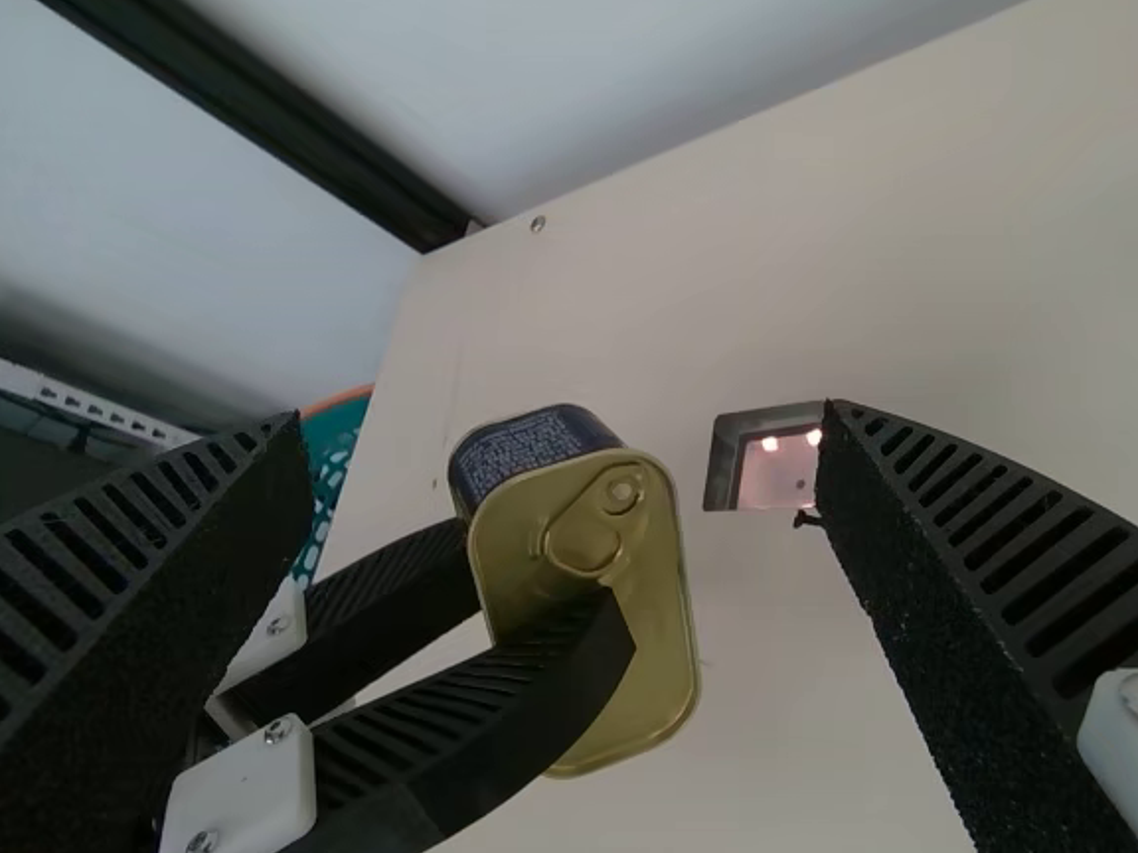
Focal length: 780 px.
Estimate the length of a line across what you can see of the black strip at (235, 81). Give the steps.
Actual size ≈ 5.2 cm
Edges: (214, 114), (252, 56)
Size in pixels = √((252 - 214)² + (114 - 56)²) = 69 px
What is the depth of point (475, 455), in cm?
21.5
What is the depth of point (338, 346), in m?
1.000
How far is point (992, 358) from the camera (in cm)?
31.2
